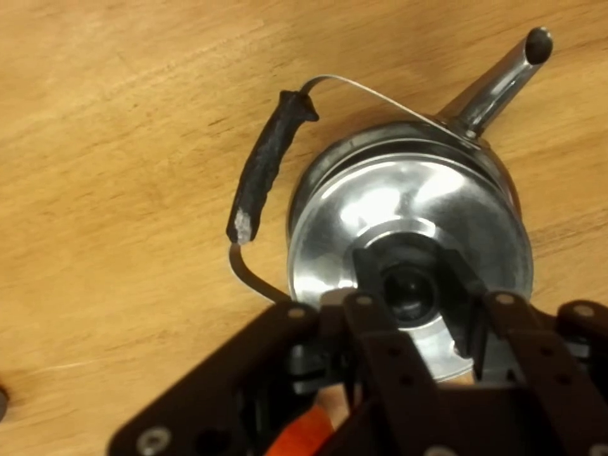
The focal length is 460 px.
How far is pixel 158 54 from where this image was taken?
0.263m

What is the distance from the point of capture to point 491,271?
0.569 feet

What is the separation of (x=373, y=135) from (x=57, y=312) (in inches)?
10.00

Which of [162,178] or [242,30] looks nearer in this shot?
[242,30]

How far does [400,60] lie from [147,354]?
0.250 metres

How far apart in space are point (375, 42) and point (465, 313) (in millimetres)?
167

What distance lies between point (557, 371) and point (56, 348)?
332 millimetres

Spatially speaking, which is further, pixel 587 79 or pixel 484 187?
pixel 587 79

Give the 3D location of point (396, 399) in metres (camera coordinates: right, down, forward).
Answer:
(0.016, 0.030, 0.081)

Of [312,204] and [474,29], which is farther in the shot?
[474,29]

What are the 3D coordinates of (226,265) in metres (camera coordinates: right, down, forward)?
(-0.049, 0.024, 0.297)

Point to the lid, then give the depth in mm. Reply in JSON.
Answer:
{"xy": [385, 205], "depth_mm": 175}

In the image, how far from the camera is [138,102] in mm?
273

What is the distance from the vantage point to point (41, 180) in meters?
0.294

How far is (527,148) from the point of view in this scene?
0.838ft

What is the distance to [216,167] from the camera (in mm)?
279

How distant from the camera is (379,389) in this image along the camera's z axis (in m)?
0.085

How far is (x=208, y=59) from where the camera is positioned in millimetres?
261
